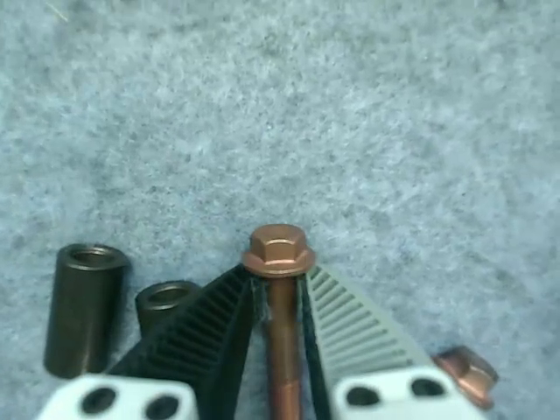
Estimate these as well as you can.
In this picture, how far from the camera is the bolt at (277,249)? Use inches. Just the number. 4.2
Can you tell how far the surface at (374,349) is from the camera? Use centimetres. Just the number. 8.7
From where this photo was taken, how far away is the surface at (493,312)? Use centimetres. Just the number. 12.0
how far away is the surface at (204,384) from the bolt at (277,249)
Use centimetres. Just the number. 3.9
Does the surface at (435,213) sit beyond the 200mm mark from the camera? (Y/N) N
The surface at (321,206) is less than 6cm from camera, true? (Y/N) N
